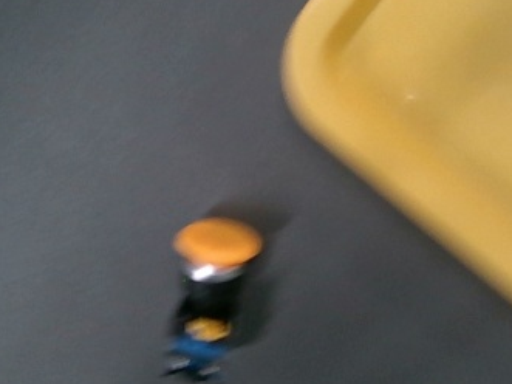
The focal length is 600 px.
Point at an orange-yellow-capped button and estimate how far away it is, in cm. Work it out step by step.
Location: (225, 243)
Endpoints: (175, 237), (260, 247)
Apparent size = sqrt((260 - 175)^2 + (247 - 237)^2) = 86 px
Physical size ≈ 4.1 cm
Distance = focal length * physical size / apparent size = 600 * 4.1 / 86 = 28.6 cm
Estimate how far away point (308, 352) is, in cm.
32.7
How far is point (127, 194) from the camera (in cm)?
30.7
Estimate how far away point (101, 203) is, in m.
0.310
